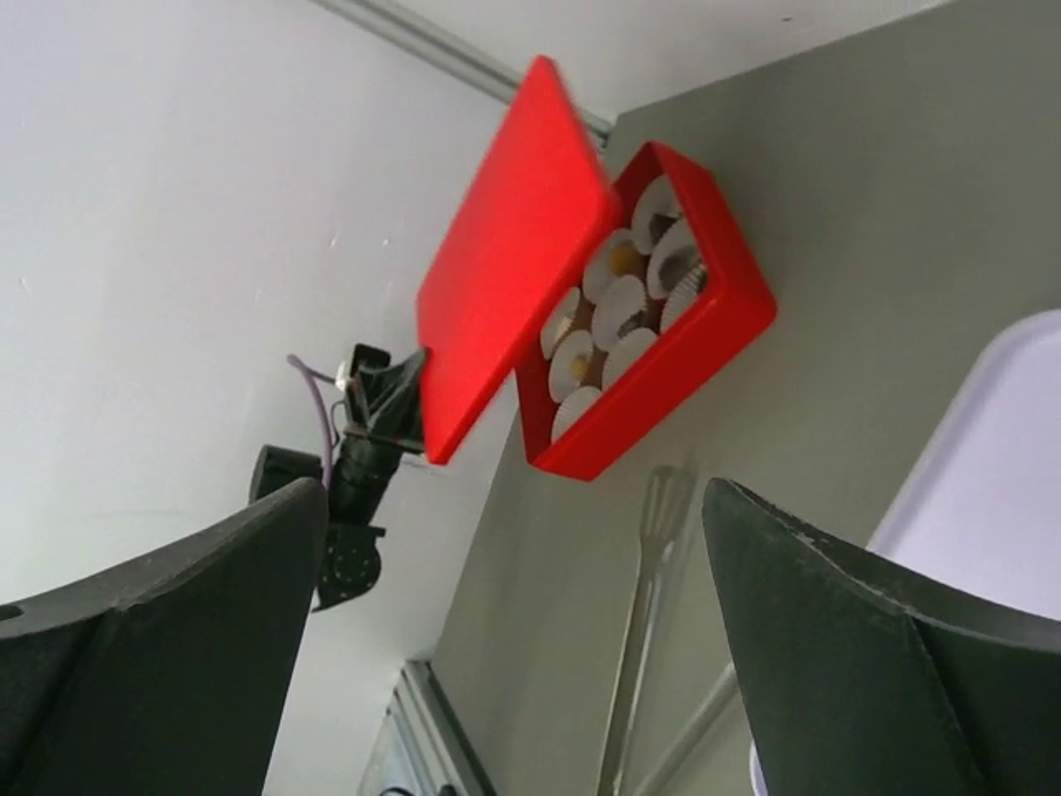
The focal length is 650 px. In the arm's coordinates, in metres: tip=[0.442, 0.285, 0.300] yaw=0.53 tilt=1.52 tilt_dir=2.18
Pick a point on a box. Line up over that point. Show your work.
Box: at (663, 373)
Going straight down, the gripper lands at: (1057, 652)
Error right in the picture ≈ -0.159 m
Error up in the picture ≈ 0.231 m
Picture right, in the arm's axes = (cos(yaw), sin(yaw)) = (cos(0.53), sin(0.53)) = (0.863, 0.506)
Picture up, in the arm's axes = (-sin(yaw), cos(yaw)) = (-0.506, 0.863)
Move = error right × picture right + error up × picture up = -0.159 × (0.863, 0.506) + 0.231 × (-0.506, 0.863) = (-0.254, 0.119) m
New position = tip + move = (0.442, 0.285) + (-0.254, 0.119) = (0.188, 0.404) m
Distance to move = √((-0.254)² + 0.119²) = 0.280 m
Already lined up (within 0.02 m)? 0.280 ≥ 0.02, so no
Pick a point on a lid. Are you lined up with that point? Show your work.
Lid: at (508, 257)
Going straight down, the gripper lands at: (1057, 652)
Error right in the picture ≈ -0.149 m
Error up in the picture ≈ 0.261 m
Picture right, in the arm's axes = (cos(yaw), sin(yaw)) = (cos(0.53), sin(0.53)) = (0.863, 0.506)
Picture up, in the arm's axes = (-sin(yaw), cos(yaw)) = (-0.506, 0.863)
Move = error right × picture right + error up × picture up = -0.149 × (0.863, 0.506) + 0.261 × (-0.506, 0.863) = (-0.261, 0.150) m
New position = tip + move = (0.442, 0.285) + (-0.261, 0.150) = (0.181, 0.435) m
Distance to move = √((-0.261)² + 0.150²) = 0.301 m
Lined up (within 0.02 m)? 0.301 ≥ 0.02, so no
